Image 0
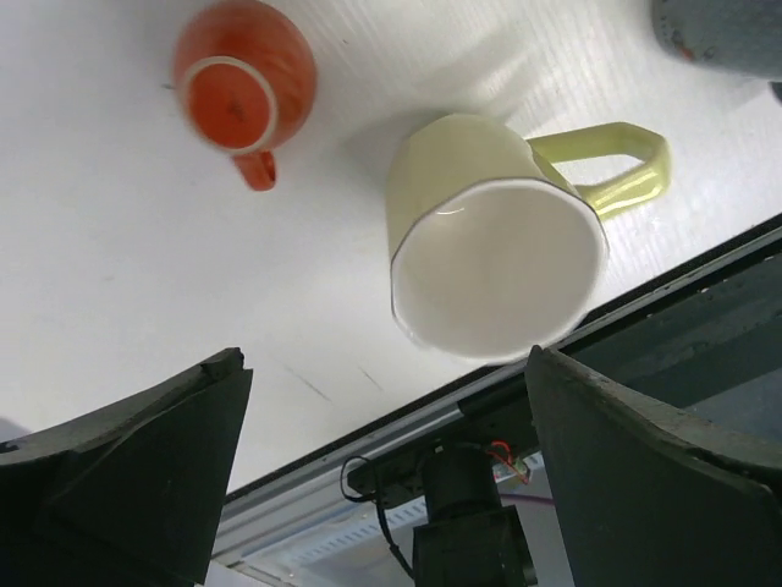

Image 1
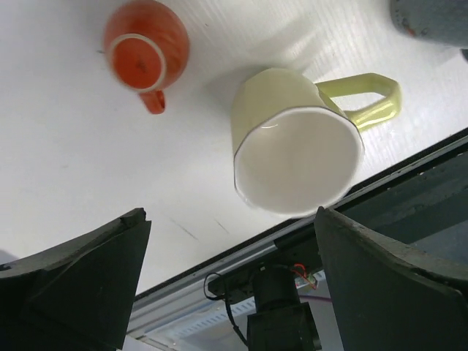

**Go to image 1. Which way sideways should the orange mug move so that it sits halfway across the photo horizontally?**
Right.

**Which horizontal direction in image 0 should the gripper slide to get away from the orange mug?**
Right.

